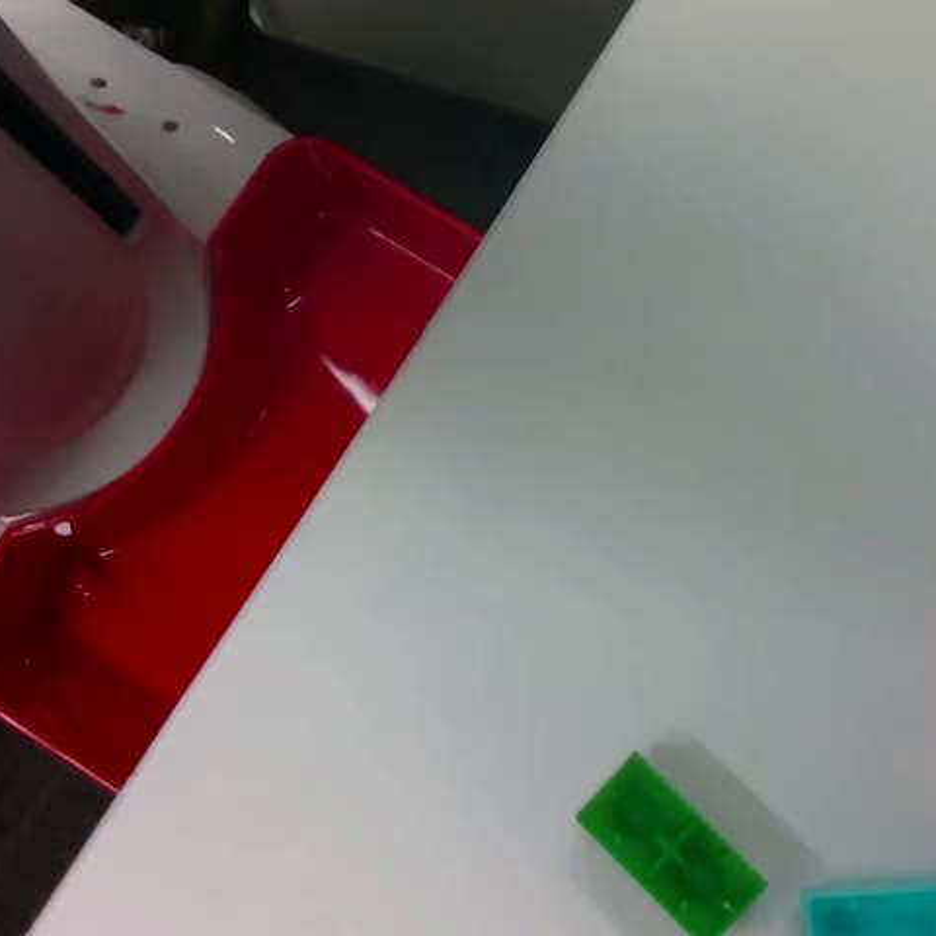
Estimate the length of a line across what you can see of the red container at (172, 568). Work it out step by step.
Actual size ≈ 37.4 cm
Opposite edges: (15, 729), (383, 177)
Size in pixels = √((383 - 15)² + (729 - 177)²) = 663 px
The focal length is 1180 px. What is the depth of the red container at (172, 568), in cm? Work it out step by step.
Depth = focal length · actual size / size in pixels = 1180 · 37.4 / 663 = 66.6 cm
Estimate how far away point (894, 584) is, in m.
0.22
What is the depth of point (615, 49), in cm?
24.3
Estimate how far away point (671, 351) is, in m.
0.23
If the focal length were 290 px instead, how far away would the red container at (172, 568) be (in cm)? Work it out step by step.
Depth = focal length · actual size / size in pixels = 290 · 37.4 / 663 = 16.4 cm
